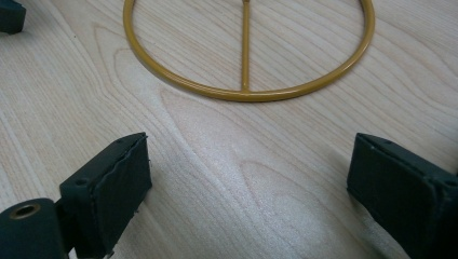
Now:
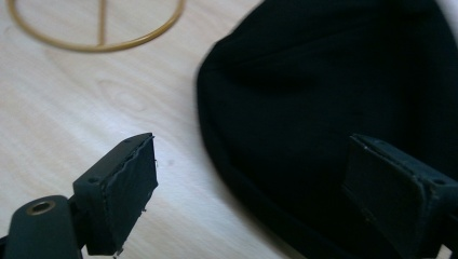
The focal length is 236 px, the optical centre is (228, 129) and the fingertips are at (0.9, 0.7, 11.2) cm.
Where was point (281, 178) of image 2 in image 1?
out of view
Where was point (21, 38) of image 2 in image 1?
[132, 67]
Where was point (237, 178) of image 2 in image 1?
out of view
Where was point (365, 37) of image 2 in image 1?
out of view
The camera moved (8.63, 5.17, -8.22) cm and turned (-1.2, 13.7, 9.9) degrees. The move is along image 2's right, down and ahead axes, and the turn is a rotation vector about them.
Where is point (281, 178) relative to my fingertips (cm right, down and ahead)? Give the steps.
Same point in image 1: out of view, so can't triangulate
Estimated depth: about 14.7 cm
Right of the camera = (x - centre x) * depth / focal length = (281 - 228) * 14.7 / 236 = 3.3 cm
Down from the camera = (y - centre y) * depth / focal length = (178 - 129) * 14.7 / 236 = 3.1 cm
Offset = (right, down, depth) - fingertips = (3.3, 3.1, 14.7) - (0.9, 0.7, 11.2) = (2.4, 2.4, 3.5) cm
Would closing now pinch that exact spot? no
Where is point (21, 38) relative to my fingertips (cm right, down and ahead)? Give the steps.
Same point in image 1: (132, 67)
Lens distortion: small
Without the rotation = (132, 67) rotated by (1.2, -13.7, -9.9) degrees = (45, 78)
Disparity in y = 78 - 38 = 40 px
Pixels from centre = 78 - 129 = -51 px
Depth = (focal length * move down - pixels from centre * move ahead) / disparity = (236 * 5.17 - (-51) * (-8.22)) / 40 = (1220.12 - 419.22) / 40 = 800.9 / 40 = 20.0 cm
Right of the camera: about -17.8 cm
Down from the camera: about -7.8 cm
Offset = (right, down, depth) - fingertips = (-17.8, -7.8, 20.0) - (0.9, 0.7, 11.2) = (-18.7, -8.5, 8.8) cm
Would closing now pinch that exact spot? no
